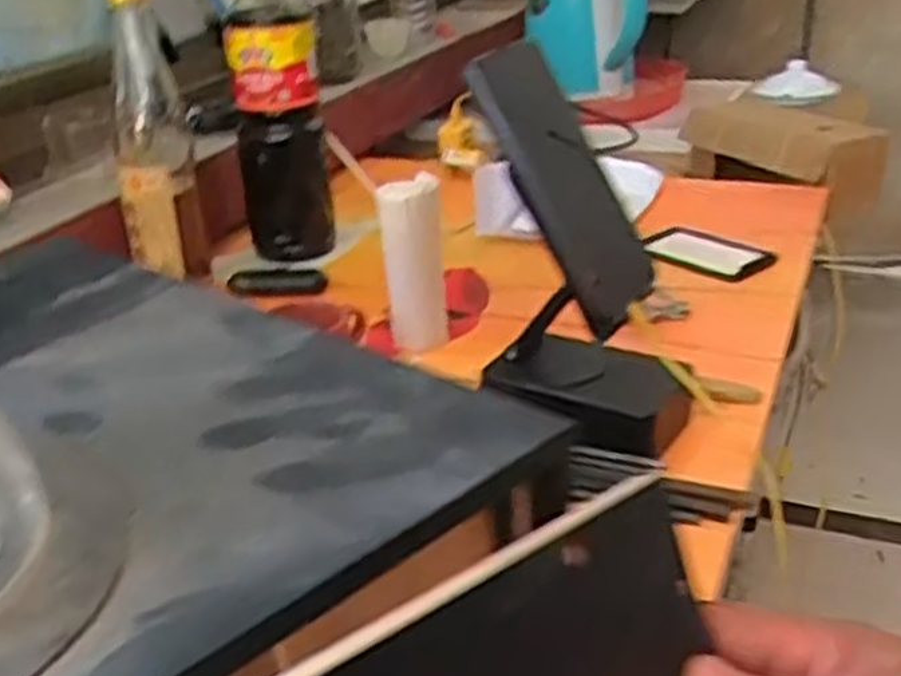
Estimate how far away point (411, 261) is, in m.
0.736
